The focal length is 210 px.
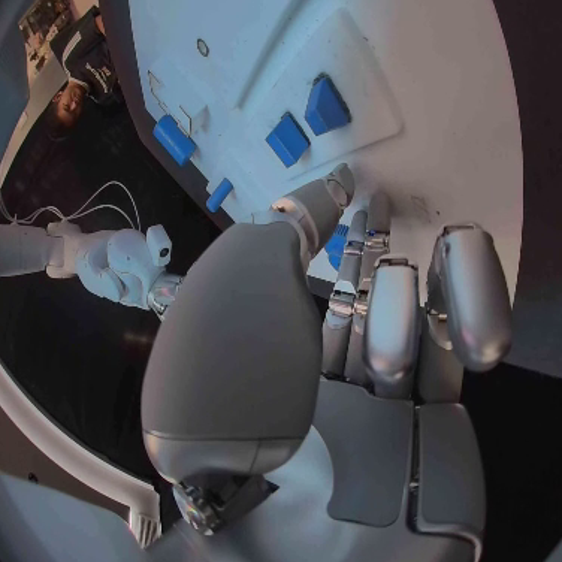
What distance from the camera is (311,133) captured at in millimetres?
111

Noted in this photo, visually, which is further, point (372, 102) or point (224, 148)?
point (224, 148)

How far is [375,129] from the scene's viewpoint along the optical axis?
0.08 meters

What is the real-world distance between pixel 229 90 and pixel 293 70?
64 mm

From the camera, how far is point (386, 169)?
104mm

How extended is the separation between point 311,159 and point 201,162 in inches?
9.60

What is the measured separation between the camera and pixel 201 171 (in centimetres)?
32.8

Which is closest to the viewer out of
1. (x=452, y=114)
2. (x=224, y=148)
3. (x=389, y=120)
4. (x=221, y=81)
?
(x=452, y=114)

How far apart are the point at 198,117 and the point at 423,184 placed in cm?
20.5

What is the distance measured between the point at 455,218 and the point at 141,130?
71.0cm

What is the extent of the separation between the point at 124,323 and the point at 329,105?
52.49 inches

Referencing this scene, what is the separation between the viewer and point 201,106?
164 millimetres

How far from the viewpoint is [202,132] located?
21.6 centimetres

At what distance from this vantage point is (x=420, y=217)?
0.11m

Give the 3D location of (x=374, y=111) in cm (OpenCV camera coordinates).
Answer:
(4.4, -6.5, 7.7)

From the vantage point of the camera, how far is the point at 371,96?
7.2 cm

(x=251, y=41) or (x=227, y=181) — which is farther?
(x=227, y=181)

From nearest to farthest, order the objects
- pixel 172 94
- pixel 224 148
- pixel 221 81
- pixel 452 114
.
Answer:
pixel 452 114 < pixel 221 81 < pixel 172 94 < pixel 224 148

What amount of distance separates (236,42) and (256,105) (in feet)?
0.15

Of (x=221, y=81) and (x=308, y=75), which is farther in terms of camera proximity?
(x=221, y=81)

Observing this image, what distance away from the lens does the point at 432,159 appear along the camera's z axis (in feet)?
0.25

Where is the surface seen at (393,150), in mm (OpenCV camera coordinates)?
(61, -57, 91)

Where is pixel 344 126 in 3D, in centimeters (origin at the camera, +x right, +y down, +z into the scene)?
(3.3, -6.7, 9.3)
